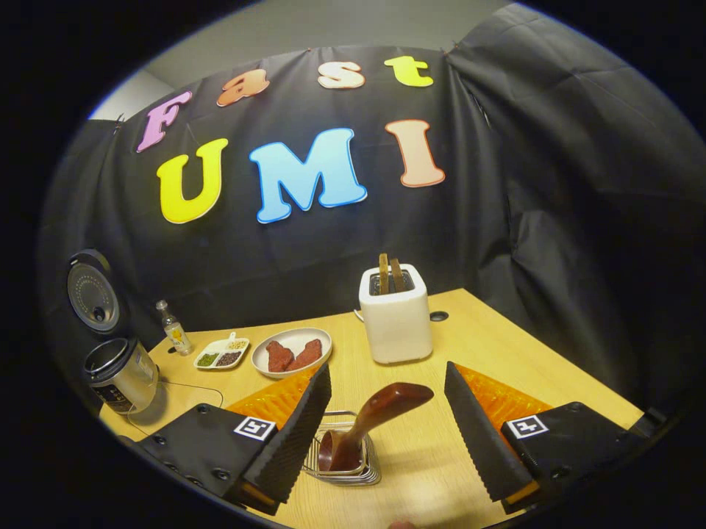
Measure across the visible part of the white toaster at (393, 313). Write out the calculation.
Physical size ≈ 11.1 cm
Edge pixels: (362, 318), (428, 308)
Apparent size = √((428 - 362)² + (318 - 308)²) = 67 px
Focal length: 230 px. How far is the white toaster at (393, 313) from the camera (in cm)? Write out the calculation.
Distance = focal length × physical size / apparent size = 230 × 11.1 / 67 = 38.1 cm
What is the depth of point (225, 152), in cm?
57.1
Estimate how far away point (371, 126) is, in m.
0.675
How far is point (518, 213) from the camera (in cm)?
69.4
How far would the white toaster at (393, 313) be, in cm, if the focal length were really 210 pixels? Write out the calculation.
Distance = focal length × physical size / apparent size = 210 × 11.1 / 67 = 34.8 cm
